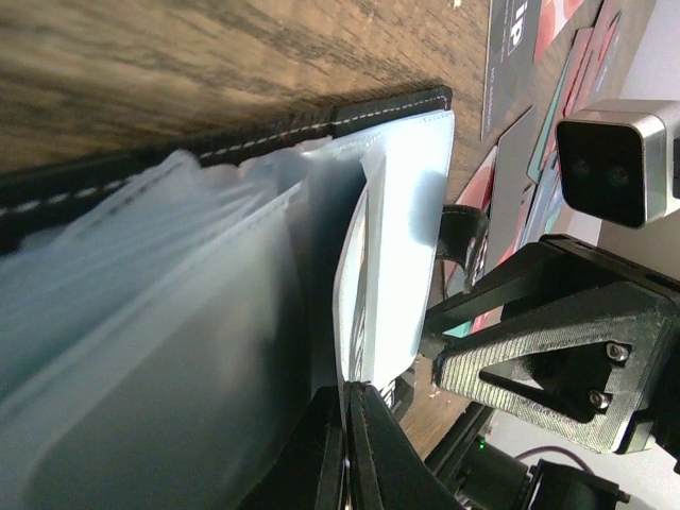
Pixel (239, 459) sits 95 mm from the camera.
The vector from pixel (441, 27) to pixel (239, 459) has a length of 121 mm.
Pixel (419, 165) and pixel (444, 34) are 37 mm apart.
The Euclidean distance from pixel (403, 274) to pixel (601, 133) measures 97 mm.
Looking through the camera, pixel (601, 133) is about 154 mm away.
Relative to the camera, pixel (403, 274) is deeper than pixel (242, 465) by 31 mm.
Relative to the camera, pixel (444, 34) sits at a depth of 114 mm.
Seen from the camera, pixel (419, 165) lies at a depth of 114 mm.
